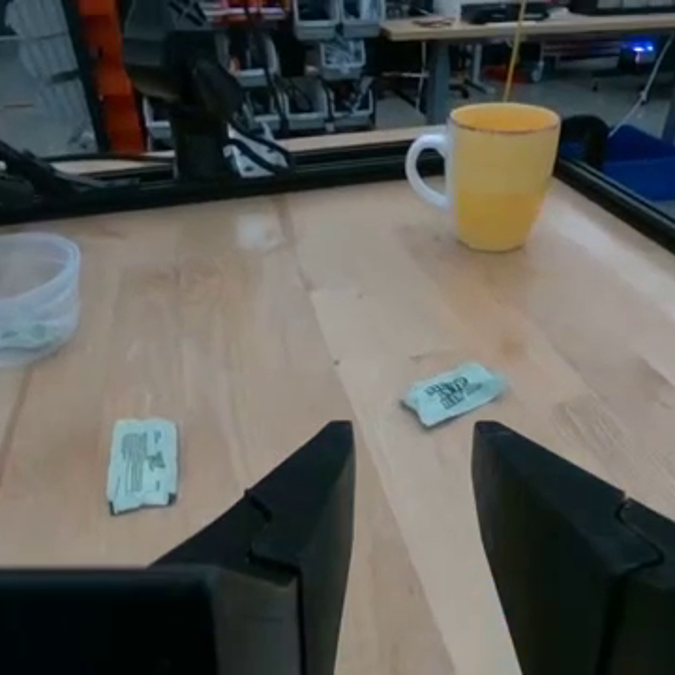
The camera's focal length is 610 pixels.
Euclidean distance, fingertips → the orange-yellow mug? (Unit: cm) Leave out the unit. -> 37.8
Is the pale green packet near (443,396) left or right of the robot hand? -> right
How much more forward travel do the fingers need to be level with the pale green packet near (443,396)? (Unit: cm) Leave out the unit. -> 21.5
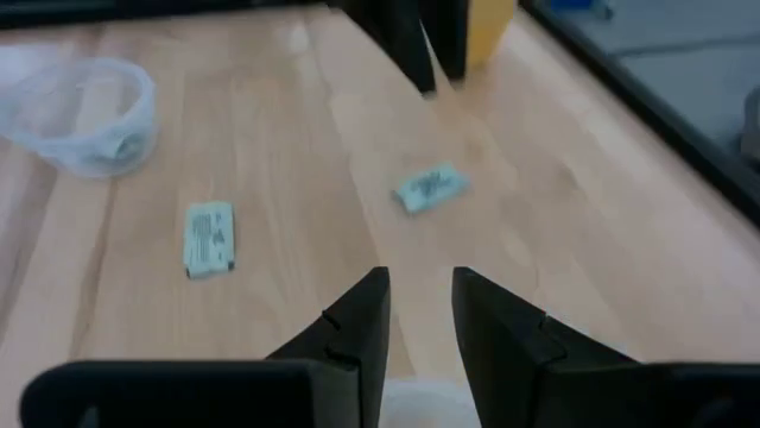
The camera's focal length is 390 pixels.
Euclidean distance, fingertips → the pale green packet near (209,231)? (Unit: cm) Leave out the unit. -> 21.3
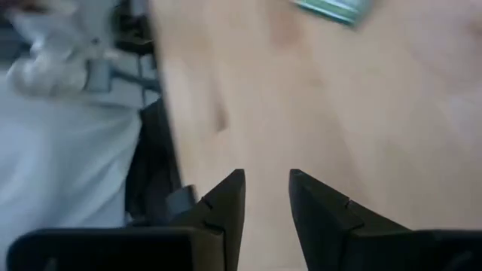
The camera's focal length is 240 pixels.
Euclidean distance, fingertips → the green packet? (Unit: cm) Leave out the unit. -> 11.0
